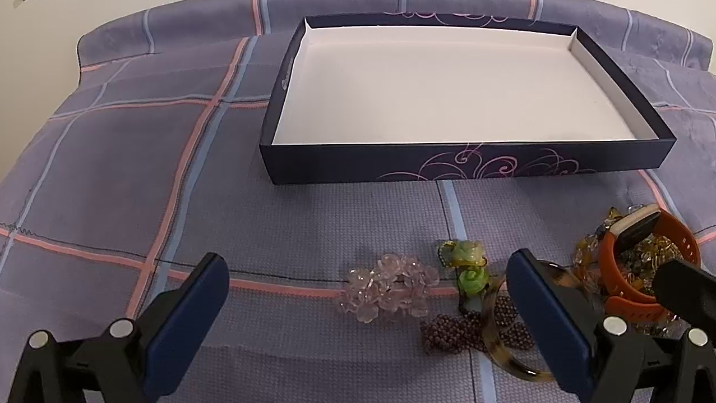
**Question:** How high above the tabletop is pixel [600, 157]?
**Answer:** 1.6 centimetres

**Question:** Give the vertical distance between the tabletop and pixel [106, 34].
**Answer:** 2.1 centimetres

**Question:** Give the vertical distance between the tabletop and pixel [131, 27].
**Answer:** 2.1 centimetres

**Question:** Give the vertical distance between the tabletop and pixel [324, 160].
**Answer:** 1.8 centimetres

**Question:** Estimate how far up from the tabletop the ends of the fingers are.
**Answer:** 3.8 centimetres

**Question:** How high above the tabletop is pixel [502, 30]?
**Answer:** 1.7 centimetres

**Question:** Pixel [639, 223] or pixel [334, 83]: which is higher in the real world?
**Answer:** pixel [639, 223]

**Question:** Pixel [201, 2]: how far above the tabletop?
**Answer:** 3.2 centimetres

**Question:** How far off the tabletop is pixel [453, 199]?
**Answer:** 0.0 centimetres

